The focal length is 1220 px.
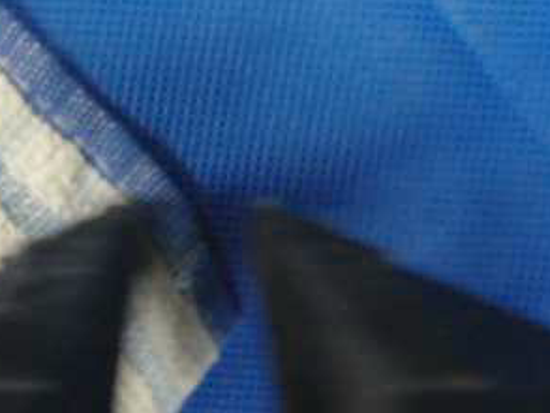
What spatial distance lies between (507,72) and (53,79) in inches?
2.45

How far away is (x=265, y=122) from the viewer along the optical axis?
0.168m

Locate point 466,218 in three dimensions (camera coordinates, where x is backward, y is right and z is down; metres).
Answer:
(-0.171, 0.026, 0.002)

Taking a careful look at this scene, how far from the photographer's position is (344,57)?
0.168 metres

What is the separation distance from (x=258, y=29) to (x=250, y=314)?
1.55 inches

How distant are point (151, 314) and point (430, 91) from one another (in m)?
0.051

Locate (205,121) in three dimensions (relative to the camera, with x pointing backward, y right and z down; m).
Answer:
(-0.167, -0.010, -0.012)

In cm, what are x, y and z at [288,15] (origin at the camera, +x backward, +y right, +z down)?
(-16.7, 0.2, -2.6)

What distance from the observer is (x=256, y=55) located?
167 mm

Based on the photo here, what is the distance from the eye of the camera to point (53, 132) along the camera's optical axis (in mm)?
164

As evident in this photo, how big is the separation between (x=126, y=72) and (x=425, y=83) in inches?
1.61

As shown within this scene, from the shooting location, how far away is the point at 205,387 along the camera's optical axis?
17.2 centimetres

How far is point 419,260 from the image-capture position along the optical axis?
0.171 m

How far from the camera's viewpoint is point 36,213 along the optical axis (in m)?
0.168

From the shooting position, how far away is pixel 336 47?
168mm

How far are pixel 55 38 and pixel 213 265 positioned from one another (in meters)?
0.040

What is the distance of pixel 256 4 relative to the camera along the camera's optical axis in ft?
0.547
